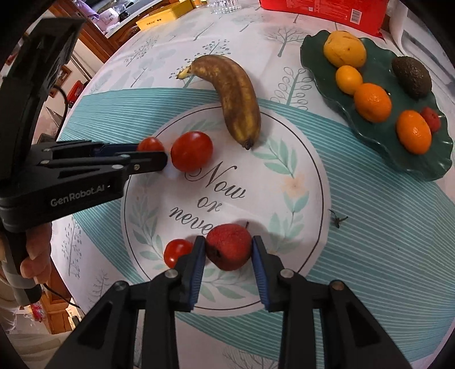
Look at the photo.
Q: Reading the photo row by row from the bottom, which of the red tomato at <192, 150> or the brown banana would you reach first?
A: The red tomato.
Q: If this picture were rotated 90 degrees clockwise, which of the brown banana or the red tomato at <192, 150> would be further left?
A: The red tomato.
